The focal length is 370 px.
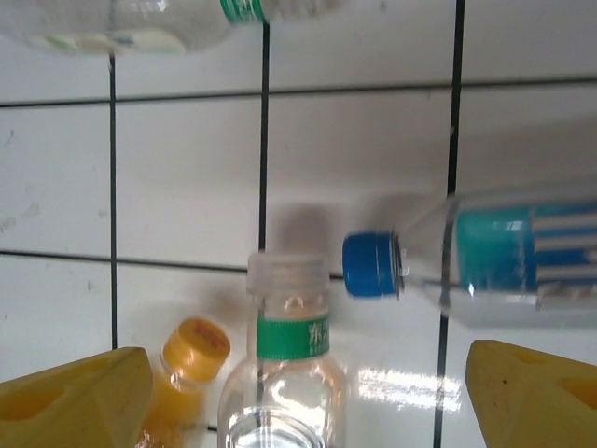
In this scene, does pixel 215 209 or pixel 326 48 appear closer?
pixel 326 48

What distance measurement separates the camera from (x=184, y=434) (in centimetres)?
21.0

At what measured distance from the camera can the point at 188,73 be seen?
0.214 meters

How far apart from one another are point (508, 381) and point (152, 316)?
0.207 meters

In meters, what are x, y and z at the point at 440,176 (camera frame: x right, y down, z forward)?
(0.072, -0.026, 0.186)

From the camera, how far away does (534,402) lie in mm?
67

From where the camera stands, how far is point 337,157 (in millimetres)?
198

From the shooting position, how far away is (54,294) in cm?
24.7

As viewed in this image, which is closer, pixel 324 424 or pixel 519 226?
pixel 519 226

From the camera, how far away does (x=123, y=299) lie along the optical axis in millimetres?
234

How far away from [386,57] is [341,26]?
29 millimetres

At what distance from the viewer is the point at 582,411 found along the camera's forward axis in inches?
2.30

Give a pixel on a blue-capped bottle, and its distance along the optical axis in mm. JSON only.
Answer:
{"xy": [504, 262], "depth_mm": 134}

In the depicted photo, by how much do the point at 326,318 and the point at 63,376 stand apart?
12.0 centimetres

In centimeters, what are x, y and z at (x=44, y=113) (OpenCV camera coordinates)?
(-16.7, -7.5, 24.0)

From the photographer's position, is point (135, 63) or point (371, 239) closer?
point (371, 239)

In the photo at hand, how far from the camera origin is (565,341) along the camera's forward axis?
0.582 ft

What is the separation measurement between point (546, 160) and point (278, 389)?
16.8 centimetres
